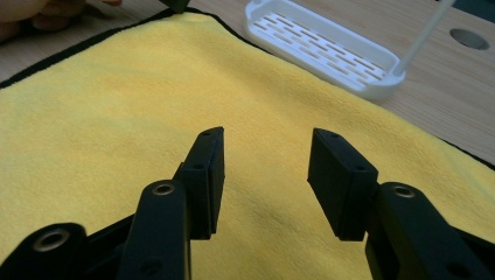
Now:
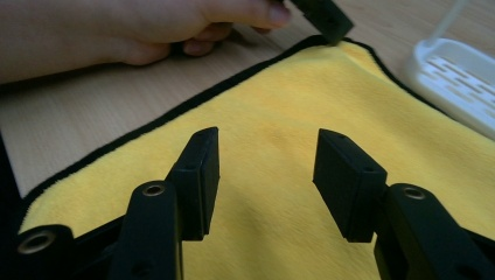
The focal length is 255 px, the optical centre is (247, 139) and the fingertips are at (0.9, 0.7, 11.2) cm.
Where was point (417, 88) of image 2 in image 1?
[251, 37]
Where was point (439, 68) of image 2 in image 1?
[272, 21]
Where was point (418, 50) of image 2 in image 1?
[248, 7]
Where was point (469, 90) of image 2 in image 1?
[292, 35]
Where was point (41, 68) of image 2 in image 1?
out of view
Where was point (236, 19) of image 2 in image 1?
out of view
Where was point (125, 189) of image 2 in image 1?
out of view
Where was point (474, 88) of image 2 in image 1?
[296, 33]
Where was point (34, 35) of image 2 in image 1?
out of view
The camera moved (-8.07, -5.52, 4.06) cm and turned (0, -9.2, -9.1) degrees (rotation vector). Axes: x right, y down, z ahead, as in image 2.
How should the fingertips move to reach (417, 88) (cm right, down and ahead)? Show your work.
Match in image 1: (251, 37)
Lens distortion: small
Without the rotation = (251, 37) rotated by (0, 9.2, 9.1) degrees = (309, 40)
Shift in x = 309 − 417 = -108 px
Pixels from centre = 309 − 247 = 62 px
Depth = (focal length × move right − pixels from centre × move ahead) ÷ shift = (255 × (-8.07) − 62 × 4.06) ÷ (-108) = (-2057.85 − 251.72) ÷ (-108) = -2309.57 ÷ (-108) = 21.4 cm
Right of the camera ≈ 14.5 cm
Down from the camera ≈ -4.4 cm
Offset = (right, down, depth) − fingertips = (14.5, -4.4, 21.4) − (0.9, 0.7, 11.2) = (13.6, -5.1, 10.2) cm
Between the fingers? no
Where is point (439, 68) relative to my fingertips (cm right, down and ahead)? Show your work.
Match in image 1: (272, 21)
Lens distortion: small
Without the rotation = (272, 21) rotated by (0, 9.2, 9.1) degrees = (334, 26)
Shift in x = 334 − 439 = -105 px
Pixels from centre = 334 − 247 = 87 px
Depth = (focal length × move right − pixels from centre × move ahead) ÷ shift = (255 × (-8.07) − 87 × 4.06) ÷ (-105) = (-2057.85 − 353.22) ÷ (-105) = -2411.07 ÷ (-105) = 23.0 cm
Right of the camera ≈ 17.6 cm
Down from the camera ≈ -6.5 cm
Offset = (right, down, depth) − fingertips = (17.6, -6.5, 23.0) − (0.9, 0.7, 11.2) = (16.7, -7.2, 11.8) cm
Between the fingers? no
